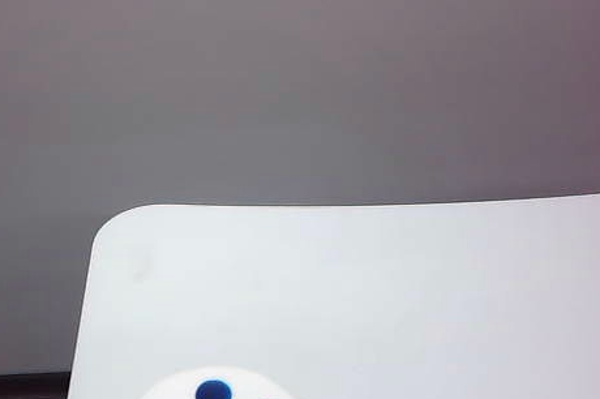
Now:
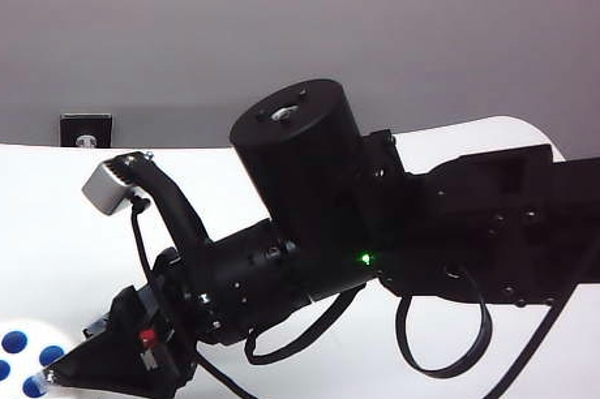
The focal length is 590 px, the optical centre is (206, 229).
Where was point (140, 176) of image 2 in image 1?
moved
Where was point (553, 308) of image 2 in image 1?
moved
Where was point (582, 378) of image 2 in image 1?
out of view
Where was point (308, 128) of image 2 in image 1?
moved
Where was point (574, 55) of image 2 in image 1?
out of view
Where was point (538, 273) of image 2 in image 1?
moved
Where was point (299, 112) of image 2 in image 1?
moved
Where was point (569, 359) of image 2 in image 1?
out of view
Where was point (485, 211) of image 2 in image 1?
moved
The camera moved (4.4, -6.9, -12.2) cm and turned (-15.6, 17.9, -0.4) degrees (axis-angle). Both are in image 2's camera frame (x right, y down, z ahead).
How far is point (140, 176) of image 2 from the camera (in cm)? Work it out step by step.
Same point in image 1: it moved, so can't triangulate
Depth by eye: about 32.7 cm
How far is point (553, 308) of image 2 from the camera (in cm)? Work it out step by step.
Same point in image 1: it moved, so can't triangulate
Depth by eye: about 26.7 cm
